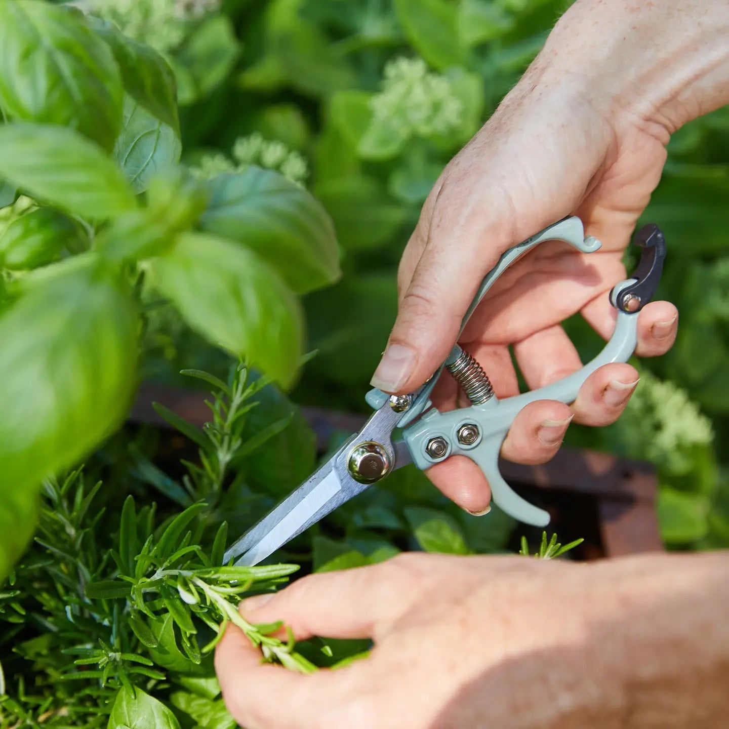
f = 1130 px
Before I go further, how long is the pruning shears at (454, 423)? 17.2 centimetres
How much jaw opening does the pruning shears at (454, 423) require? 6.0 centimetres
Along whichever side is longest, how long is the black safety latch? 3.1 centimetres
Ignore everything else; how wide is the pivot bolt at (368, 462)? 1.4 centimetres
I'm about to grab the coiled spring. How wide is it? 0.9 centimetres
